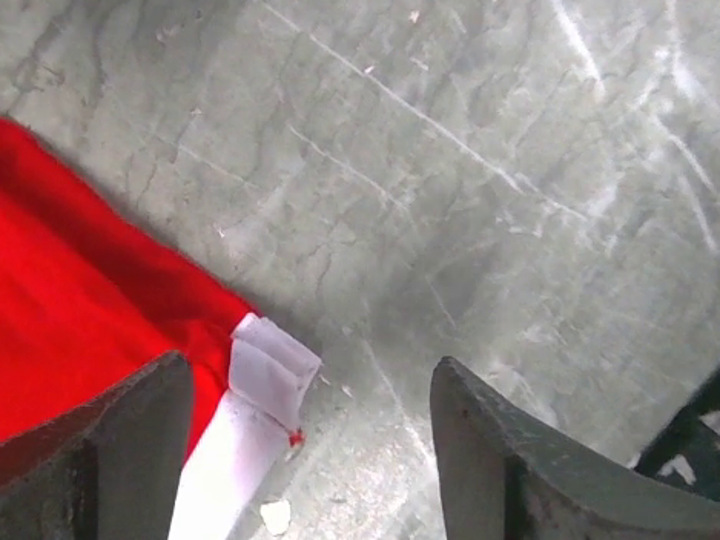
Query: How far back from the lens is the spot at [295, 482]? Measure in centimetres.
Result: I'd estimate 19.1 centimetres.
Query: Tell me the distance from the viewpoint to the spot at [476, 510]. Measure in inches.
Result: 3.9 inches.
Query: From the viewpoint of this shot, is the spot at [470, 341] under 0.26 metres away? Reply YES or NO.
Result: YES
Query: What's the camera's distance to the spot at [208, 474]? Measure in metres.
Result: Roughly 0.187 metres from the viewpoint.
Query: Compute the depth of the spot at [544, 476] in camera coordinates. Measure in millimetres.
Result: The camera is 80 millimetres from the spot at [544, 476].
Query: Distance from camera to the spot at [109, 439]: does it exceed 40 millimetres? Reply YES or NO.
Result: YES
